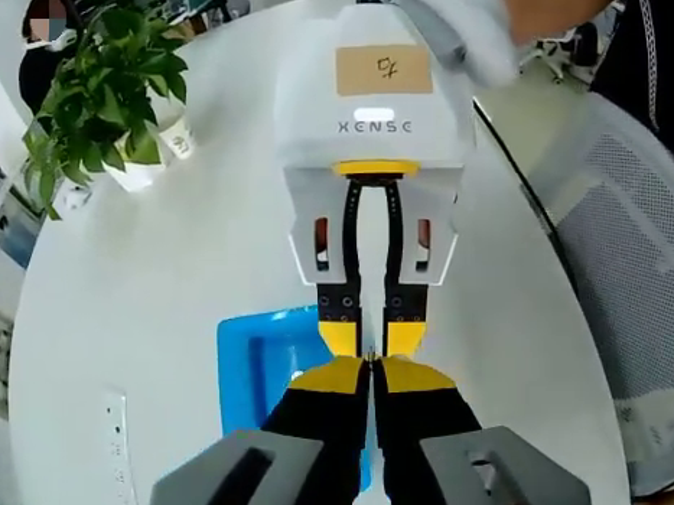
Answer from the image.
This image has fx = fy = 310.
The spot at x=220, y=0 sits 1095 millimetres from the camera.
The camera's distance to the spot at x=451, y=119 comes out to 71 millimetres.
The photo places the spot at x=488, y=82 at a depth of 77 millimetres.
